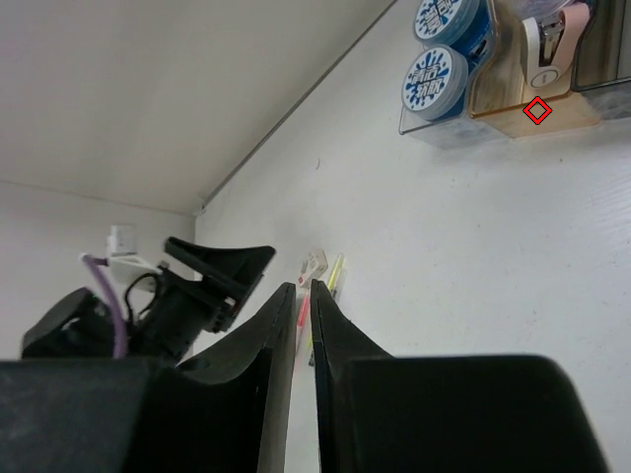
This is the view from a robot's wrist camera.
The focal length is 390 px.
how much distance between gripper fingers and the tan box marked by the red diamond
252 mm

